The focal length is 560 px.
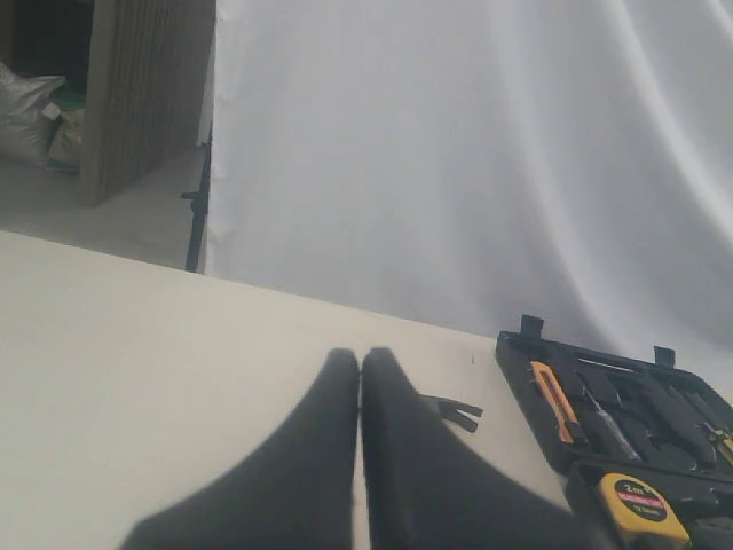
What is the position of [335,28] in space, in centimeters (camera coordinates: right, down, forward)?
(-3.3, -24.7, 63.2)

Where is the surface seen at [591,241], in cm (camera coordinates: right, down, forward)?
(27.8, -1.0, 69.4)

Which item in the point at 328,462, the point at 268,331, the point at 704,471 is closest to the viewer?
the point at 328,462

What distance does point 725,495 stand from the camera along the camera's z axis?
0.366 m

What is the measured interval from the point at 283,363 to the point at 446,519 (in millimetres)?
400

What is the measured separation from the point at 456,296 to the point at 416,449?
67.5cm

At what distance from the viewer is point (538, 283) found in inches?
28.30

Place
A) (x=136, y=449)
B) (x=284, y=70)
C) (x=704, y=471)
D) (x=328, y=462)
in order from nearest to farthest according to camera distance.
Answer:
(x=328, y=462), (x=136, y=449), (x=704, y=471), (x=284, y=70)

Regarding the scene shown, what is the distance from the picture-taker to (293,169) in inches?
27.49

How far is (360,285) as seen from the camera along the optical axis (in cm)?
75.0

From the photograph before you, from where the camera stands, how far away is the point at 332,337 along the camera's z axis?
0.501m

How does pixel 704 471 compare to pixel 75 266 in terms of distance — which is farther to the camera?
pixel 75 266

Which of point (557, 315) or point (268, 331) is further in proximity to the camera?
point (557, 315)

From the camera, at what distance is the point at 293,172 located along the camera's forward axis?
2.298 ft

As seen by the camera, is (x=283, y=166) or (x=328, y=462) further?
(x=283, y=166)

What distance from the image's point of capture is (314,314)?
0.528m

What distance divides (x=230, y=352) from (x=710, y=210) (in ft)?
1.850

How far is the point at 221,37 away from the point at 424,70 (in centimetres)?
23.0

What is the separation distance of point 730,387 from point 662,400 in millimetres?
282

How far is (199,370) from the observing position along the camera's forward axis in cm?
41.5

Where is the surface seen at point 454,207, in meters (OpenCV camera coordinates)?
(0.112, -0.052, 0.703)

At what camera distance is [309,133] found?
680 millimetres

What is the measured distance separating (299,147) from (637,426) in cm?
46.2
